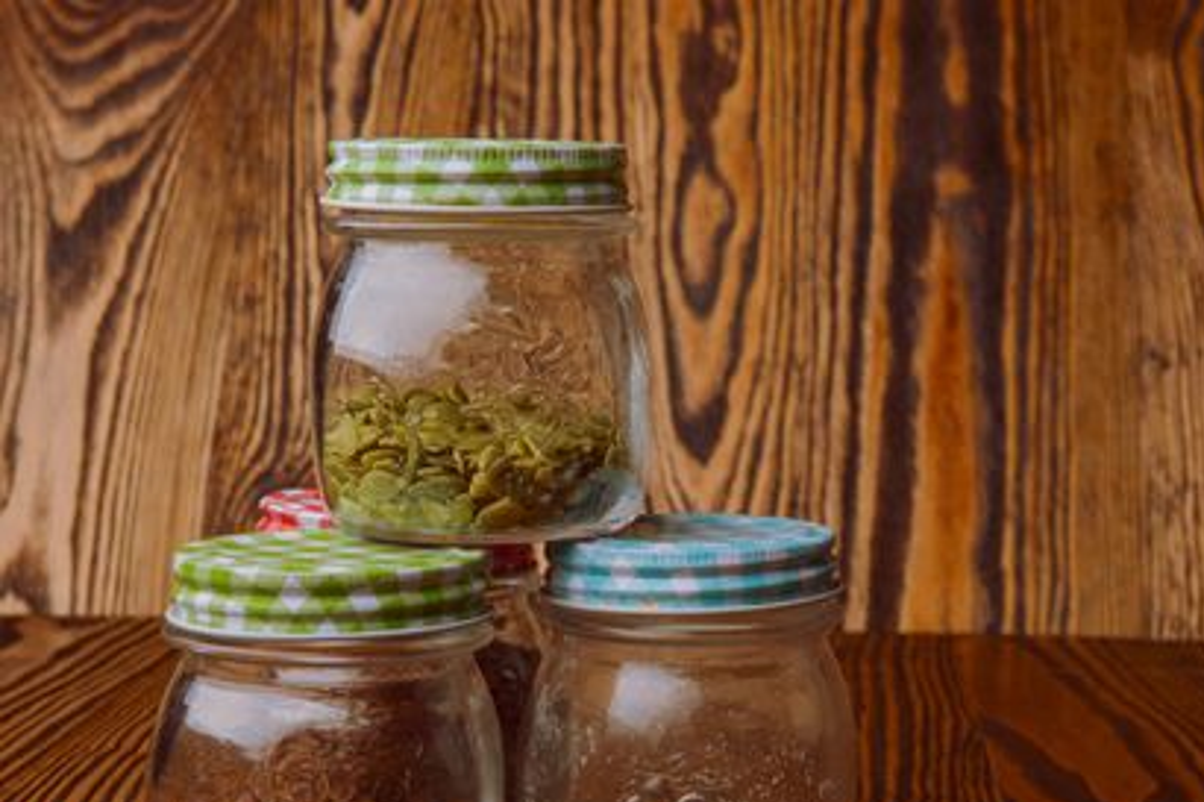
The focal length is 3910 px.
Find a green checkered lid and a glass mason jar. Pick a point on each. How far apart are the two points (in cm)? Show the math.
Green checkered lid: pixel (321, 586), depth ≈ 83.7 cm
Glass mason jar: pixel (327, 756), depth ≈ 84.4 cm
Offset across the image ≈ 3.7 cm
Depth offset = 84.4 − 83.7 = 0.7 cm
Distance = √(offset across the image² + depth offset²) = √(3.7² + 0.7²) = 3.8 cm
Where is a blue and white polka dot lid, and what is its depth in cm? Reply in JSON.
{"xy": [697, 565], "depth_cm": 87.0}
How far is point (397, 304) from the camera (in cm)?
92.6
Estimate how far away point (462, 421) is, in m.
0.91
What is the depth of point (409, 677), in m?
0.86
